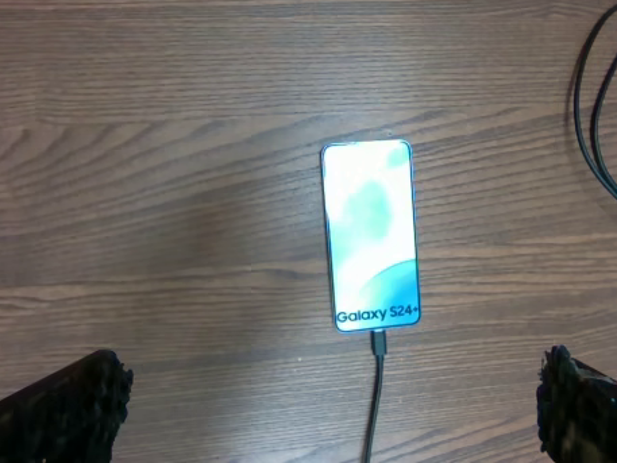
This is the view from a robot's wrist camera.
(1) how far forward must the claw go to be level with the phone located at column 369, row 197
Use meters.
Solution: around 0.267 meters
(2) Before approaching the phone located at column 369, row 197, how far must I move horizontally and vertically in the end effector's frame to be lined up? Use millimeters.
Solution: right 26 millimeters; down 72 millimeters
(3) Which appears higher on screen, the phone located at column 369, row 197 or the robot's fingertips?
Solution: the phone located at column 369, row 197
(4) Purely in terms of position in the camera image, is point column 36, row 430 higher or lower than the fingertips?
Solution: lower
